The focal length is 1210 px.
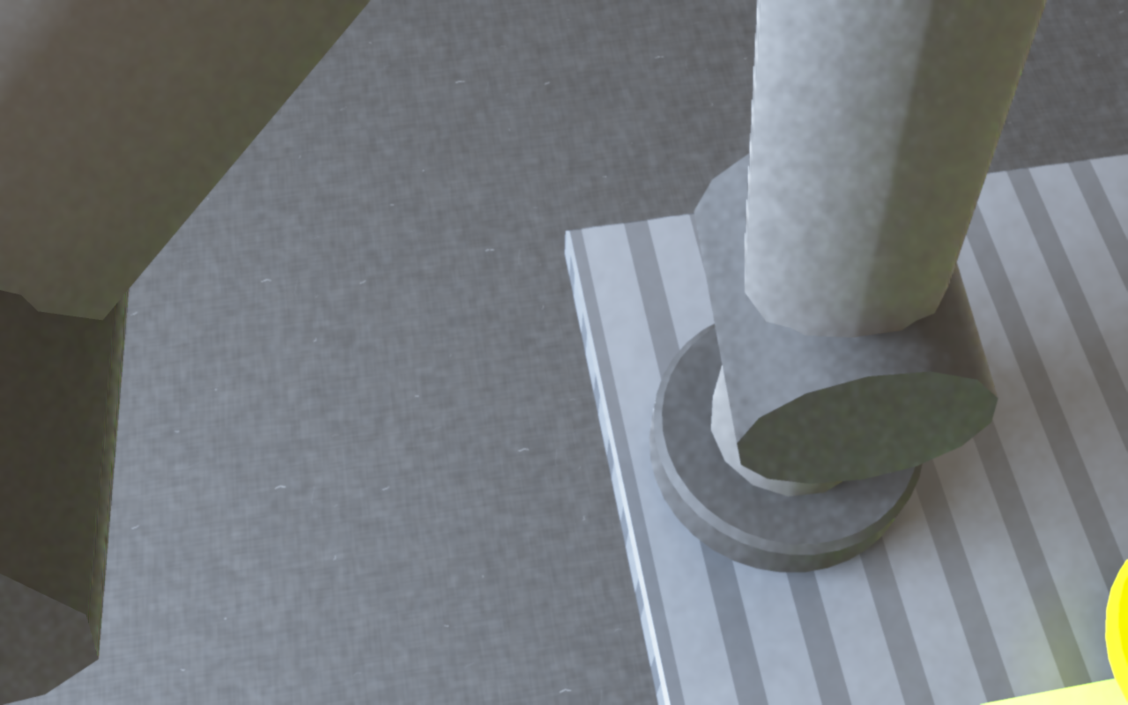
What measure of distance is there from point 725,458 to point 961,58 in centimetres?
31.0

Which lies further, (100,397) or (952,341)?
(952,341)

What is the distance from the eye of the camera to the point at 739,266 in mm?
495

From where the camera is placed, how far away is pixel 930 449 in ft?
1.684

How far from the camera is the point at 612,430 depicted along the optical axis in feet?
2.126

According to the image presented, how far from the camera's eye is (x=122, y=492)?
4.689 feet

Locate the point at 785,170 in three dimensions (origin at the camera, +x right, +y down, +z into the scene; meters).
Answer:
(0.071, -0.058, 0.386)

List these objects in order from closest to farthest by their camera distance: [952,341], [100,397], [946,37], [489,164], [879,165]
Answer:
[100,397], [946,37], [879,165], [952,341], [489,164]

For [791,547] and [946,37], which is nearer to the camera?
[946,37]

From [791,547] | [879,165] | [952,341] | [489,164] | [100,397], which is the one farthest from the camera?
[489,164]

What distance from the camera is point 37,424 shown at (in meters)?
0.170

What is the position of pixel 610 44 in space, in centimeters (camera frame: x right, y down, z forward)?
(6.8, -45.2, 177.5)

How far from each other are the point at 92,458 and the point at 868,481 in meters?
0.473

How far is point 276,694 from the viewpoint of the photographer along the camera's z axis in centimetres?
132.0

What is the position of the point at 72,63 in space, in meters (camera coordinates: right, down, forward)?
(-0.062, -0.036, 0.153)

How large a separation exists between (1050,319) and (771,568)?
0.228 metres

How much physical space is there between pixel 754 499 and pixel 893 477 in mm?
71

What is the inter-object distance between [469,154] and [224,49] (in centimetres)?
153.2

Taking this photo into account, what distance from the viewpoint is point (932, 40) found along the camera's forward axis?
31.2 centimetres

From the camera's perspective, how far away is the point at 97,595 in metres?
0.188

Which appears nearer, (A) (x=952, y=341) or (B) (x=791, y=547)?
(A) (x=952, y=341)

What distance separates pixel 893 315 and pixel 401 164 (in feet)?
4.244

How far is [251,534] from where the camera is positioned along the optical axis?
1407 millimetres
